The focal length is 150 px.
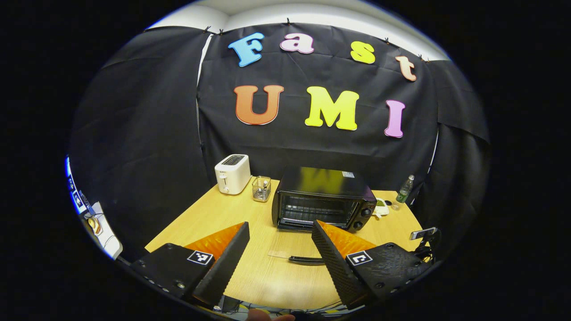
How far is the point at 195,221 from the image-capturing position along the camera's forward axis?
436 millimetres

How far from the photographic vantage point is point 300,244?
1.354ft

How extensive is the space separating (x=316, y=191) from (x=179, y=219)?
1.791 ft

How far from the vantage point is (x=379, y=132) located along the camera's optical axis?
0.770 metres

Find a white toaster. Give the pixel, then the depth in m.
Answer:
[233,173], 0.602 m

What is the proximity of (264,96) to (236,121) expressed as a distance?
0.256 metres

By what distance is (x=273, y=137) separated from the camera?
33.90 inches

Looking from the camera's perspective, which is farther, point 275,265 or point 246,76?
point 246,76

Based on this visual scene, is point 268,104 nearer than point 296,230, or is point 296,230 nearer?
point 296,230

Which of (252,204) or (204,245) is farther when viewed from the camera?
(252,204)

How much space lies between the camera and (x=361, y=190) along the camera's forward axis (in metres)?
0.423

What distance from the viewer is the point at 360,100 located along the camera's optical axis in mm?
744

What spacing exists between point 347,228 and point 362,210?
0.110 m

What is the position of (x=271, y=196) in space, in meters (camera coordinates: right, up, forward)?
(-0.067, -0.183, 0.670)

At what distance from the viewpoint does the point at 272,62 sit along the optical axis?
0.693 metres

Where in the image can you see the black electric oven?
[323, 200]

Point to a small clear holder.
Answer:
(261,188)

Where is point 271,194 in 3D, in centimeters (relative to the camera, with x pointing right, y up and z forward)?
(-6.5, -17.4, 69.3)

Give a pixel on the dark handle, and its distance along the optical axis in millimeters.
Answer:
[308, 259], 331 millimeters

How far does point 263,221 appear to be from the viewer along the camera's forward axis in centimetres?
50.8

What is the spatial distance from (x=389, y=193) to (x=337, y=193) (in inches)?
22.20
